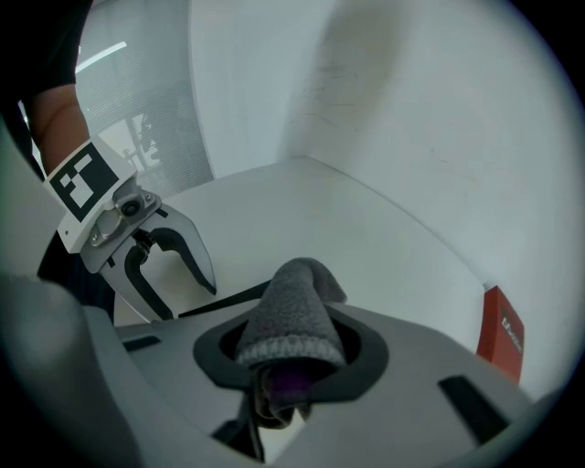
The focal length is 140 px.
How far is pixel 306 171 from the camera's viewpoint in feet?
1.275

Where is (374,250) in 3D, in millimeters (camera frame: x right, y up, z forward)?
(129, -30, 202)

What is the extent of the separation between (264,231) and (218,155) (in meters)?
1.367

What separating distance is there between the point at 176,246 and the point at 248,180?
267 millimetres

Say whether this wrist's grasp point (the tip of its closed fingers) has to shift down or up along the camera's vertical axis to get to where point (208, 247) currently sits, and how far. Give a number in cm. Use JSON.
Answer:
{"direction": "up", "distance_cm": 2.9}

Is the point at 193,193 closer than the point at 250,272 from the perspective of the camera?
No

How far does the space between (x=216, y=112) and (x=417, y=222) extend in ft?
4.744

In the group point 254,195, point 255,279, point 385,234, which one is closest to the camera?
point 255,279

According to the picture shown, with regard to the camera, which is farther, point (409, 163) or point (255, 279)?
point (409, 163)

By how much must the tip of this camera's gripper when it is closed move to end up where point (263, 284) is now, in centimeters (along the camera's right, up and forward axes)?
(-2.9, -1.0, 5.3)

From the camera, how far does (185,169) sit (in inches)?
46.10

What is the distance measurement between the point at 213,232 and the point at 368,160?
0.392 metres

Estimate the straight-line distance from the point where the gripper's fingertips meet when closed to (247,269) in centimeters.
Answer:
9.2

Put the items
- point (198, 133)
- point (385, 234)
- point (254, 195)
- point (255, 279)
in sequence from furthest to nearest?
point (198, 133), point (254, 195), point (385, 234), point (255, 279)

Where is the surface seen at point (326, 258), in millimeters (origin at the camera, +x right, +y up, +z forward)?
(47, -37, 193)

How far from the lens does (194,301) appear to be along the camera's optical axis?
0.143 metres

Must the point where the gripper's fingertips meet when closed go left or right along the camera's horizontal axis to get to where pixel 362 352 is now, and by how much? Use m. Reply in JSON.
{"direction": "right", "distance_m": 0.034}

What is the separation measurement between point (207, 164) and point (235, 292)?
1.619 metres

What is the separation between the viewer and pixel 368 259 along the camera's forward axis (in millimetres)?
192

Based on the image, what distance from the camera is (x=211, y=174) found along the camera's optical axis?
1.374 meters

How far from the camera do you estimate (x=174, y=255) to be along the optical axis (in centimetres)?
18.4

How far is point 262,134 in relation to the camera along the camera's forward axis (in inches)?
26.92

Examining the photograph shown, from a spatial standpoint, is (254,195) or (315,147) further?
(315,147)

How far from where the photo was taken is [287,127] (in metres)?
0.498

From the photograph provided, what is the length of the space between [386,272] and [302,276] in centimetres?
14.7

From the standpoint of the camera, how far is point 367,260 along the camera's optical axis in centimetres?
19.0

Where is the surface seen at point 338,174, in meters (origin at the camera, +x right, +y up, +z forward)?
(0.134, 0.174, 0.384)
